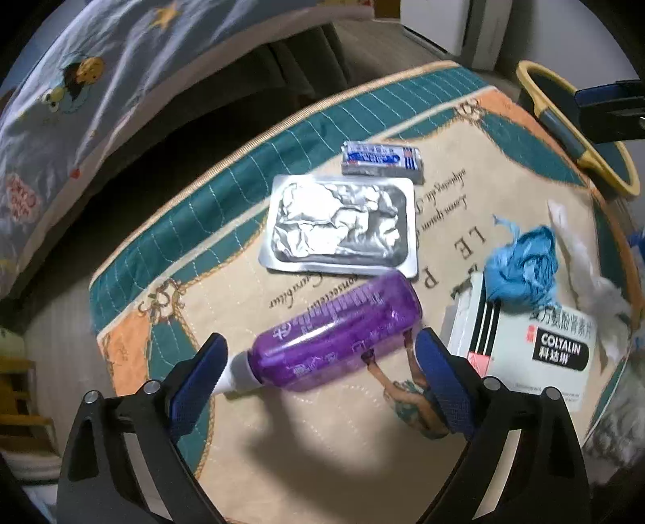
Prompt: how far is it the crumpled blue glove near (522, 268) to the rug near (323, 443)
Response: Roughly 14.6 cm.

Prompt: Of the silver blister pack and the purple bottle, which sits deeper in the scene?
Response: The silver blister pack.

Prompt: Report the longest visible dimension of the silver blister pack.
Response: Roughly 9.7 cm.

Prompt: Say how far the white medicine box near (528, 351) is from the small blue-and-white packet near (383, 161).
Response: Roughly 15.4 cm.

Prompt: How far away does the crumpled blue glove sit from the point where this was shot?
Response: Roughly 9.6 cm.

